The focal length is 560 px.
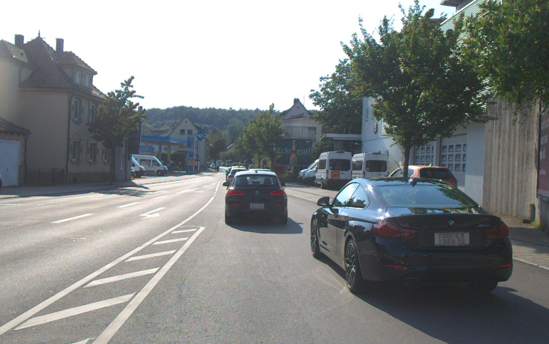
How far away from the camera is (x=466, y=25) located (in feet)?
42.8

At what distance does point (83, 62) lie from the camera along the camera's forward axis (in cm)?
4544

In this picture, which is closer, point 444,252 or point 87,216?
point 444,252

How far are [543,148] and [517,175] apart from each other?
4.46m

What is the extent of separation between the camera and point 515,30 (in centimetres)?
1073

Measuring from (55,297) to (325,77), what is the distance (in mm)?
55472

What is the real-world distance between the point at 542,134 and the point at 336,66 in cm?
4395

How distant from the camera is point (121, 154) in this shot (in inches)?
2020

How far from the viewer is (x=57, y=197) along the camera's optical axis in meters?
26.6

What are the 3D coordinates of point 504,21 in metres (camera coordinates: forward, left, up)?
(12.08, -4.90, 3.06)

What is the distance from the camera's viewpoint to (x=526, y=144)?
19337mm

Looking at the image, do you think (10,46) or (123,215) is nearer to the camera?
(123,215)

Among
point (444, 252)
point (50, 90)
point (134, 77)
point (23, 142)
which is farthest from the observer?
point (134, 77)

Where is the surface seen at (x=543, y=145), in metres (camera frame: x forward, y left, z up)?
(15.78, -7.47, 0.72)

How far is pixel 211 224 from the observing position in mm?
15724

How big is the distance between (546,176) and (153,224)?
34.3 ft

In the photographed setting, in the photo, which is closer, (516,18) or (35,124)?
(516,18)

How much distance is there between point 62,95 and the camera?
3961 centimetres

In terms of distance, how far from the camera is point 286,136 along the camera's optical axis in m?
57.0

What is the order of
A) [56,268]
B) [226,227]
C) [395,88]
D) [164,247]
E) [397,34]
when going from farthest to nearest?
[395,88], [397,34], [226,227], [164,247], [56,268]

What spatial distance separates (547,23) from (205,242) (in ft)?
25.2

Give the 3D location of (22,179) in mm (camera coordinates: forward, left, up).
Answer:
(33645, 15284, -407)

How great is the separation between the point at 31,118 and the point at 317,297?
37890 millimetres
